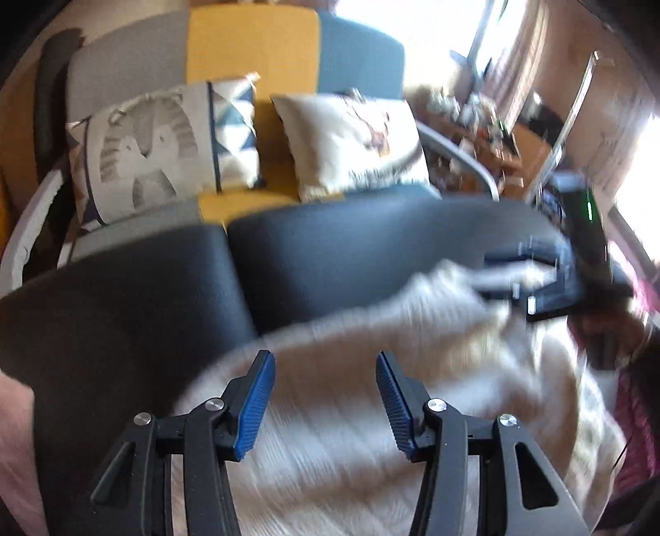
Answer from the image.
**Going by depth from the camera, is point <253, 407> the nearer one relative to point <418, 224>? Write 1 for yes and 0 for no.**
1

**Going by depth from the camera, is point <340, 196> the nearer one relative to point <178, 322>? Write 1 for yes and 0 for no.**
0

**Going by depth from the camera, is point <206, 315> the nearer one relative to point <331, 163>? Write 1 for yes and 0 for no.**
1

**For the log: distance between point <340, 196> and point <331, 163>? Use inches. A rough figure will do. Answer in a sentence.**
The vector from point <340, 196> to point <331, 163> has a length of 4 inches.

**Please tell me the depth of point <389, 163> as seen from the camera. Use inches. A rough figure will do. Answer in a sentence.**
The z-distance from the camera to point <389, 163> is 27 inches.

